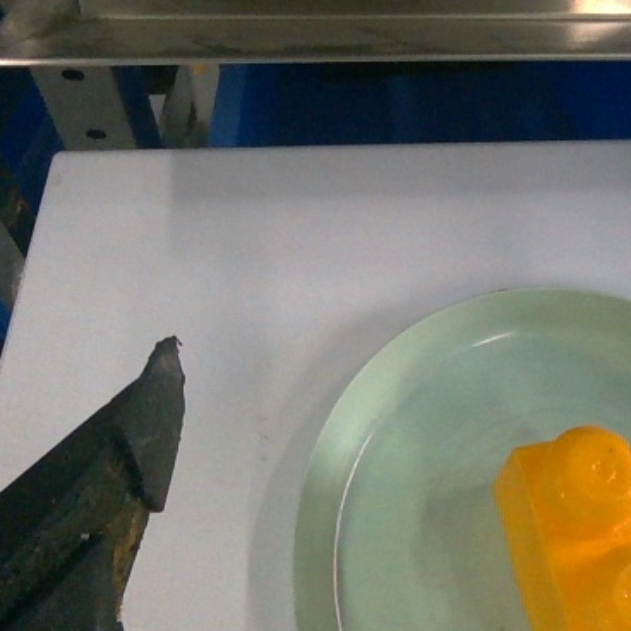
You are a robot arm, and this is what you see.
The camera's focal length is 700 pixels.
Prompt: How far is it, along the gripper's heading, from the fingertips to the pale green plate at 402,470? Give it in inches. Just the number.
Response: 3.4

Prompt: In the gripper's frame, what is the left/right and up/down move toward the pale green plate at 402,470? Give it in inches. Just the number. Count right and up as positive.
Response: -0.3, -4.5

